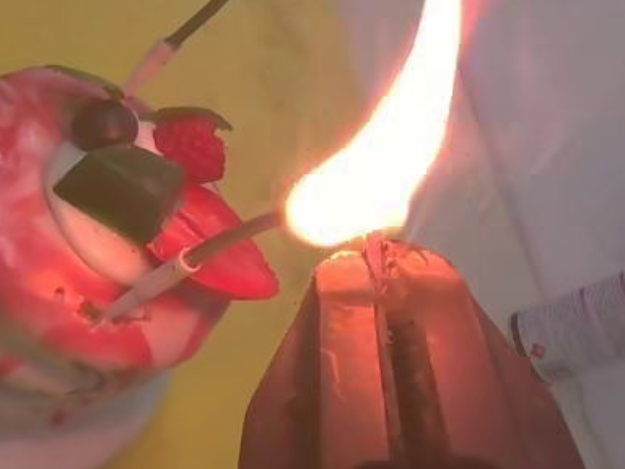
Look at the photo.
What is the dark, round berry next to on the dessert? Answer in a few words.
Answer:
Next to a raspberry
How far apart, point to point, are point [492, 105] and the point at [375, 246]? Roughly is fine.
Answer:
The actual distance between point [492, 105] and the point at [375, 246] is close to 679 millimeters.
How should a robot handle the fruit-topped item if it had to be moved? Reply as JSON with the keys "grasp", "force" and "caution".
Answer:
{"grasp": "support it from underneath and keep it level", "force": "very gentle", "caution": "wait until any flame is out, and avoid touching the toppings"}
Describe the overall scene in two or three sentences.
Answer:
A bright flame burns at the tip of a reddish-brown gripper, touching the end of a thin grey stick. The stick has a pale pink base and is stuck into a red and white cake-like item topped with fruit. The background is yellowish on the left and pale grey on the right, with a pale cylindrical container at the right edge.
